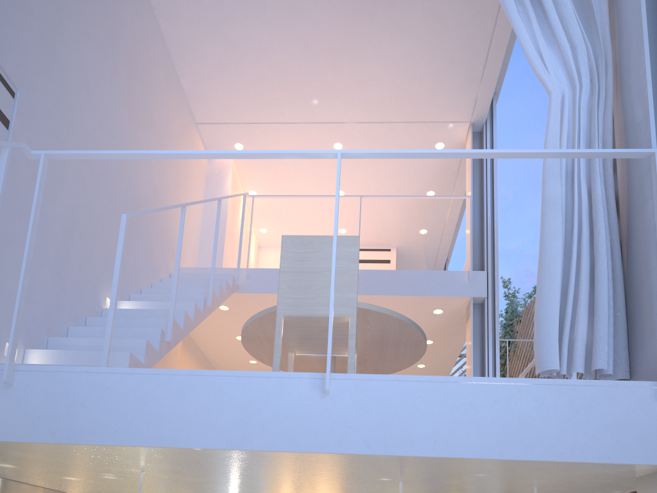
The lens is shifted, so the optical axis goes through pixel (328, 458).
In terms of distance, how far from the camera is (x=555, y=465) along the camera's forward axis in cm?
105

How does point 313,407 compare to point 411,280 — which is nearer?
point 313,407

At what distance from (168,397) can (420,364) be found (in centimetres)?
329

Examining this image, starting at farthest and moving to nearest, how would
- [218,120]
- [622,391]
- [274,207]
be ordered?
[274,207], [218,120], [622,391]

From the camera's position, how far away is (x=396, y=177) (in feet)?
12.4

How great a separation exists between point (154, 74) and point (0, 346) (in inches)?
77.3

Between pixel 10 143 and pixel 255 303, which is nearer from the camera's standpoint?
pixel 10 143

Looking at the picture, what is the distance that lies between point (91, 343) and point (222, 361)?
7.88ft

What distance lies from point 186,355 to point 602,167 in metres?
2.99

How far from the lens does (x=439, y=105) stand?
317 cm

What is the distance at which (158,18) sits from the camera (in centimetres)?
273

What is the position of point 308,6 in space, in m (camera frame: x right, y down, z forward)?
(-0.10, -2.26, 2.64)

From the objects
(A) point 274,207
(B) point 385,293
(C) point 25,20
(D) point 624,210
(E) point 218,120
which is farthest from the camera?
(A) point 274,207

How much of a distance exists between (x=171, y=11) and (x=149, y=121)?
1.88ft

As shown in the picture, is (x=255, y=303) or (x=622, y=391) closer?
(x=622, y=391)

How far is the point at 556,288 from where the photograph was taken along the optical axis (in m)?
1.17

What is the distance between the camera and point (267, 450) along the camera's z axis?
1041mm

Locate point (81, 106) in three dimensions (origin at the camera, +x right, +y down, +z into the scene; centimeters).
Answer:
(-97, -138, 207)

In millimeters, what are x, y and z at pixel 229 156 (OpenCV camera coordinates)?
(-217, -661, 1156)

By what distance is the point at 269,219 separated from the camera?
4.32 metres

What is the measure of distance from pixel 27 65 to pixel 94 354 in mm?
975

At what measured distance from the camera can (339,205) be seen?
13.5 ft

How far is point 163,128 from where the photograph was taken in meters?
2.88
